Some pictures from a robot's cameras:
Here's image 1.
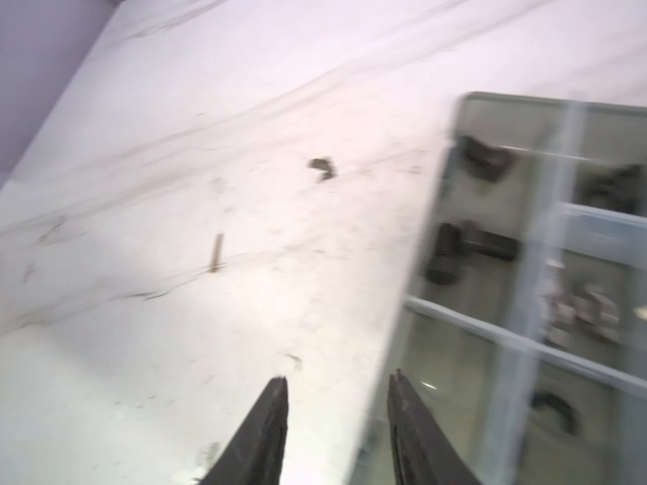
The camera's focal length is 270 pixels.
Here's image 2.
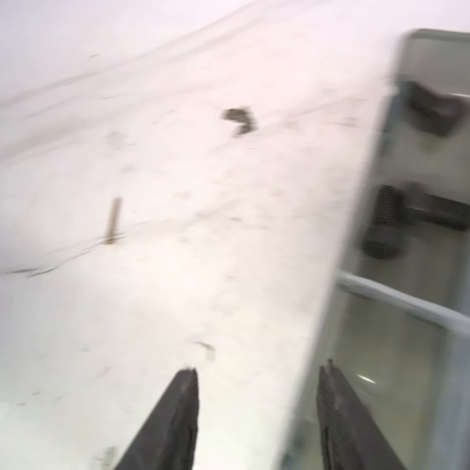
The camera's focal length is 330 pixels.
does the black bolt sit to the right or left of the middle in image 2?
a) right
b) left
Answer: a) right
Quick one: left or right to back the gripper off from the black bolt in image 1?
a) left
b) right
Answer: a) left
